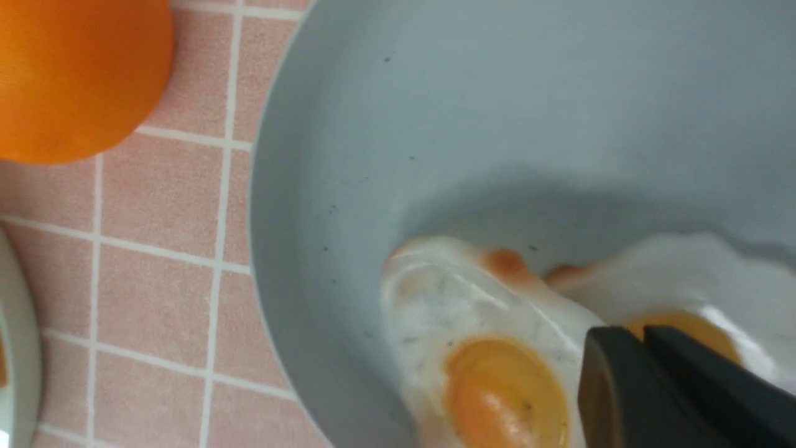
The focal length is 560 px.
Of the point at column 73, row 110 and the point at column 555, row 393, the point at column 73, row 110 is higher.
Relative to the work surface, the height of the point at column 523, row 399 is 2.1 centimeters.
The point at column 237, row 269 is 0.0 centimeters above the work surface.
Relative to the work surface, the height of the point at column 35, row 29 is 5.7 centimeters.
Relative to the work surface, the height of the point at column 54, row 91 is 4.9 centimeters.
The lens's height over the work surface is 16.7 centimeters.
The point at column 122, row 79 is 3.3 centimeters above the work surface.
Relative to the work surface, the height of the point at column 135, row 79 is 2.9 centimeters.
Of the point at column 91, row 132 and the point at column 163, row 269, the point at column 91, row 132 is higher.
